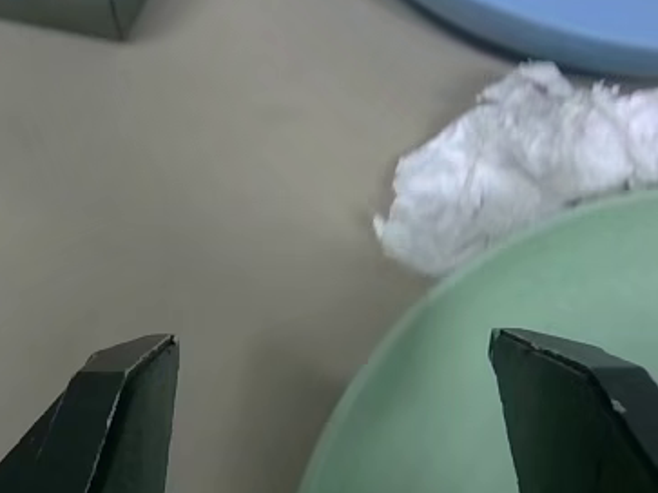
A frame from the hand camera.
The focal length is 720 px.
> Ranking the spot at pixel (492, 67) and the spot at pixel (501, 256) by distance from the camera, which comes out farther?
The spot at pixel (492, 67).
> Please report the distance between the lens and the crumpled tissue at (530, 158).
16.7 cm.
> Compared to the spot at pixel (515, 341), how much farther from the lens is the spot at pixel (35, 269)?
4.6 cm.
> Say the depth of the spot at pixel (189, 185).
16.1 cm.
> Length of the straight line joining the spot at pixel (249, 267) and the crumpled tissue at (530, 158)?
6.8 cm.
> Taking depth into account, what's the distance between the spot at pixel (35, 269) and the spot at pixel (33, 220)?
1.3 cm.
